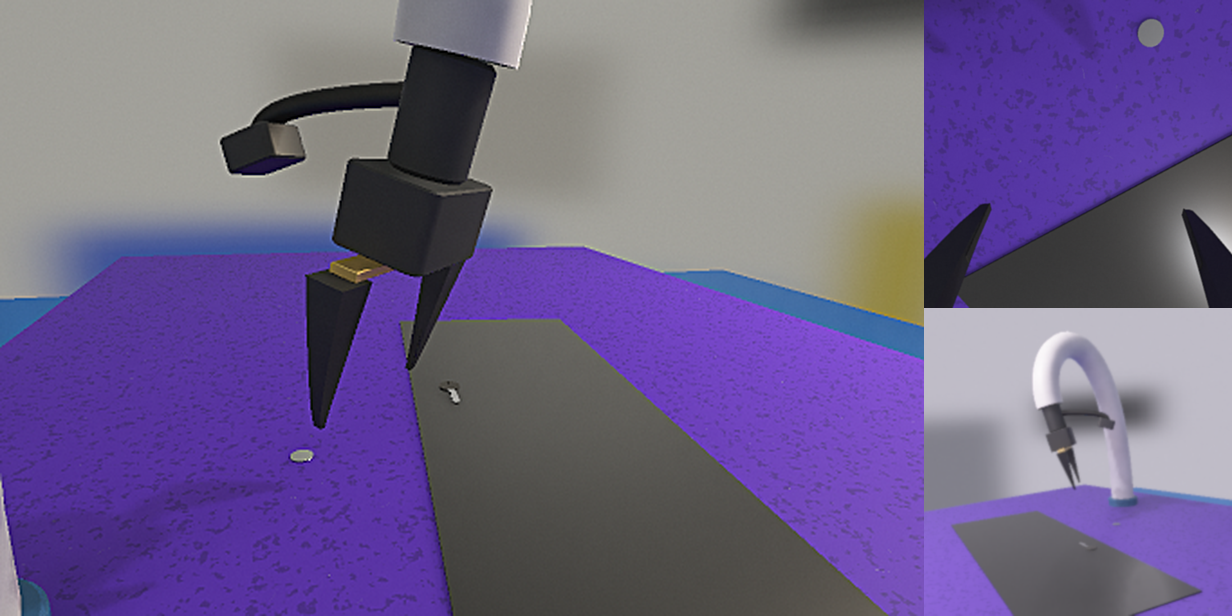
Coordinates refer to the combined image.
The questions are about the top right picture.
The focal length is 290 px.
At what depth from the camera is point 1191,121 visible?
23.3 cm

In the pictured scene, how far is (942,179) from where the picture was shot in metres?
0.265

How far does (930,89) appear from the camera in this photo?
0.240m

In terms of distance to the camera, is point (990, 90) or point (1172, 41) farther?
point (990, 90)

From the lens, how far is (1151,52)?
0.717 ft

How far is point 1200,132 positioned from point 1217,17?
86mm

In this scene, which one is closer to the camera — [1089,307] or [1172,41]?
[1172,41]

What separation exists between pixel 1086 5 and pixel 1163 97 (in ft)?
0.293

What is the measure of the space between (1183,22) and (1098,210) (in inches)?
6.49

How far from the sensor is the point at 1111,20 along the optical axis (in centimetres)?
21.4

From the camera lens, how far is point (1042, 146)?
24.8 cm

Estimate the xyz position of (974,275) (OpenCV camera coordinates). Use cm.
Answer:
(-10.1, 12.0, 29.3)

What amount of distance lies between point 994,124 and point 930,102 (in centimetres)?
5.4

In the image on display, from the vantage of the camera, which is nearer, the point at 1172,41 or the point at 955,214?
the point at 1172,41

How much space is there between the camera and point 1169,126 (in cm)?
23.5

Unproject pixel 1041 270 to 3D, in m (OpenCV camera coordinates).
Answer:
(-0.035, 0.113, 0.286)

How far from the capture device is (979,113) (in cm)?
24.3

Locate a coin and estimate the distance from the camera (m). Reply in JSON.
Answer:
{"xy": [1150, 33], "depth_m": 0.213}
